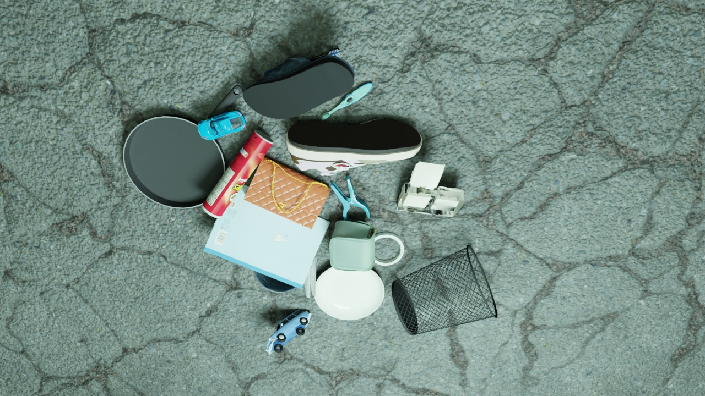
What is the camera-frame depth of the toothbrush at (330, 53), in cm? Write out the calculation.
Edges: (266, 74), (340, 50)
Actual size across the view ≈ 16.4 cm
Size in pixels = sqrt((340 - 266)^2 + (74 - 50)^2) = 78 px
Focal length ≈ 510 px
Depth = focal length * actual size / size in pixels = 510 * 16.4 / 78 = 107.2 cm
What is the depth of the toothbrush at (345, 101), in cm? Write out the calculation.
Edges: (321, 119), (373, 83)
Actual size across the view ≈ 13.5 cm
Size in pixels = sqrt((373 - 321)^2 + (119 - 83)^2) = 63 px
Depth = focal length * actual size / size in pixels = 510 * 13.5 / 63 = 109.3 cm
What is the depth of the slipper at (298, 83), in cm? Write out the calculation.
Edges: (252, 109), (352, 68)
Actual size across the view ≈ 22.1 cm
Size in pixels = sqrt((352 - 252)^2 + (109 - 68)^2) = 108 px
Depth = focal length * actual size / size in pixels = 510 * 22.1 / 108 = 104.4 cm
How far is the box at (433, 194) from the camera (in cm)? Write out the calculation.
Edges: (399, 194), (464, 194)
Actual size across the view ≈ 14.7 cm
Size in pixels = 464 - 399 = 65 px
Depth = focal length * actual size / size in pixels = 510 * 14.7 / 65 = 115.3 cm
